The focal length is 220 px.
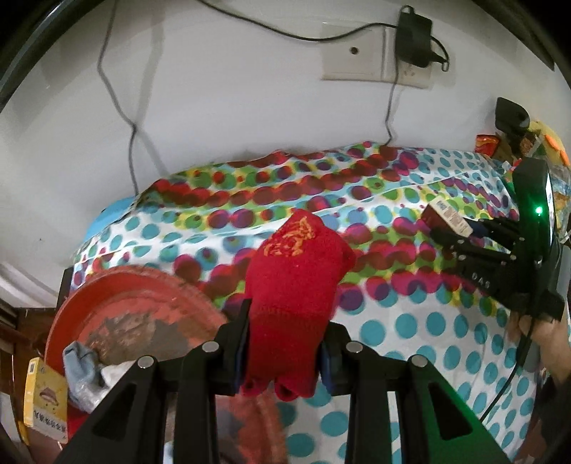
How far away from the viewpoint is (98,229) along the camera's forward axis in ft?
0.77

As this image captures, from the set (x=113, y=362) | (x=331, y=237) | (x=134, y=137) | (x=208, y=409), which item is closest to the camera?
(x=208, y=409)

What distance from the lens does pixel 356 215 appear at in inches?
9.14

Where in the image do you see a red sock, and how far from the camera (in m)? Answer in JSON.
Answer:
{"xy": [296, 278], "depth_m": 0.092}

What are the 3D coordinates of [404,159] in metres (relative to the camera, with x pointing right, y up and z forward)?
(0.187, 0.132, 0.280)

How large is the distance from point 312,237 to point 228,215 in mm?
171

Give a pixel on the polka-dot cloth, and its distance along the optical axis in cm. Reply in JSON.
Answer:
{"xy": [410, 338], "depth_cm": 16.0}

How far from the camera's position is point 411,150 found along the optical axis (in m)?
0.29

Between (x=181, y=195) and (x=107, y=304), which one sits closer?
(x=107, y=304)

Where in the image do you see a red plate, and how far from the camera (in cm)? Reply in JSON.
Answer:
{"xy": [142, 314], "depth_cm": 19.4}

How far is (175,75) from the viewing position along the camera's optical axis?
177mm

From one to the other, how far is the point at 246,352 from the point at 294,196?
204mm

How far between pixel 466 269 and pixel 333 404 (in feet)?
0.53

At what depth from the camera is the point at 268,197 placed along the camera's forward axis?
0.26 metres

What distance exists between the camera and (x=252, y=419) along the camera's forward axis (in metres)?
0.14

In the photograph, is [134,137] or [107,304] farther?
[134,137]

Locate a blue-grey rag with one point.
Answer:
(80,367)

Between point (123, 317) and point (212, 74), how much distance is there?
29.9 cm

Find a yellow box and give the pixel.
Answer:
(44, 399)

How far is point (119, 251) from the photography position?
214mm

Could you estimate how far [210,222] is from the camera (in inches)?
9.88

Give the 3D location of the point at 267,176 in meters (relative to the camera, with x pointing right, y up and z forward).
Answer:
(-0.020, 0.092, 0.282)
